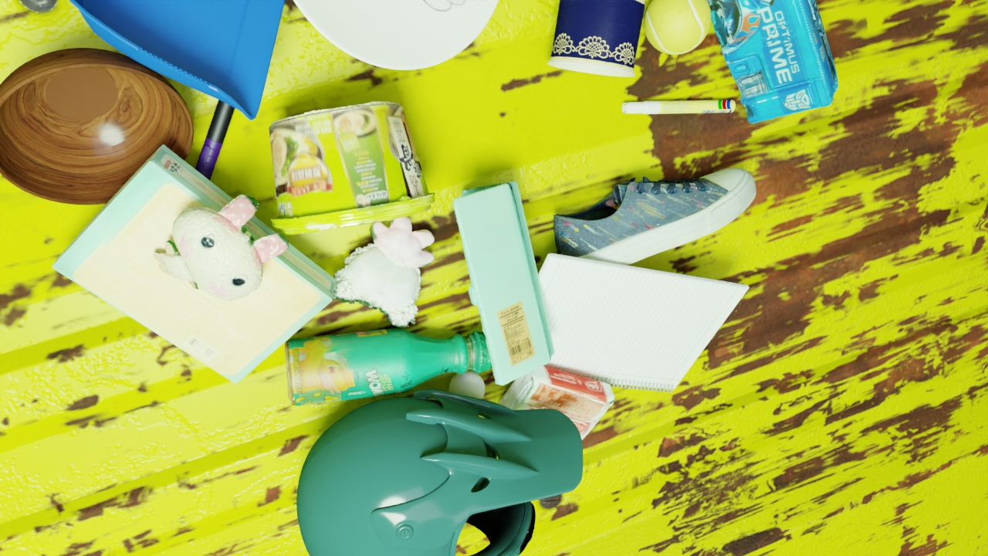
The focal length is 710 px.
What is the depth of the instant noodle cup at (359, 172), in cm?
62.8
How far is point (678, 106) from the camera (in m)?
0.762
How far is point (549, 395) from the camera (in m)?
0.796
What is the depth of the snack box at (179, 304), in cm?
64.0
